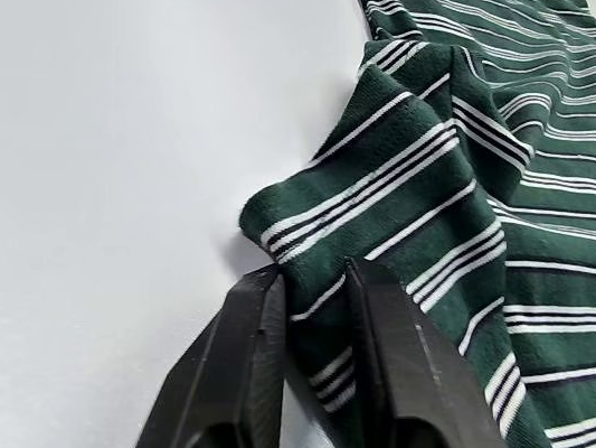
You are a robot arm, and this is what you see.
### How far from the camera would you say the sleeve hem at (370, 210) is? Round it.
Close to 11 cm.

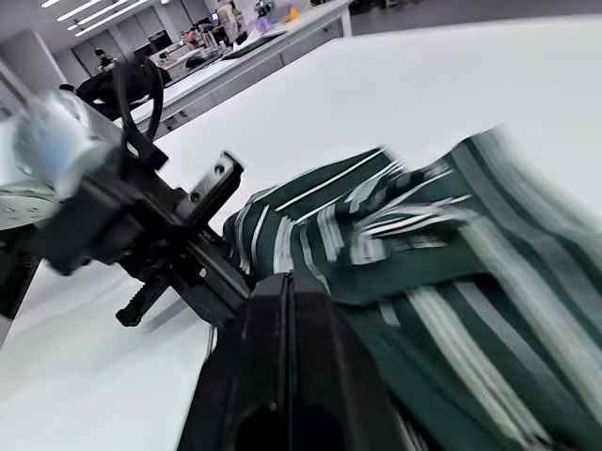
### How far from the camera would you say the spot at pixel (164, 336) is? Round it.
Close to 20 cm.

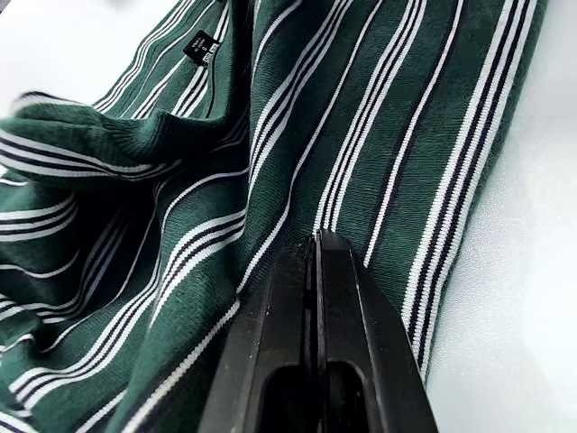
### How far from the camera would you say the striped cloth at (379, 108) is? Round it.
Close to 11 cm.

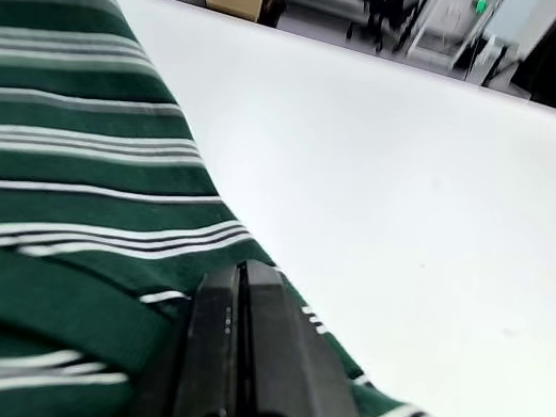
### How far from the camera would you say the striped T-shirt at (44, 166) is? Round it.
Close to 10 cm.

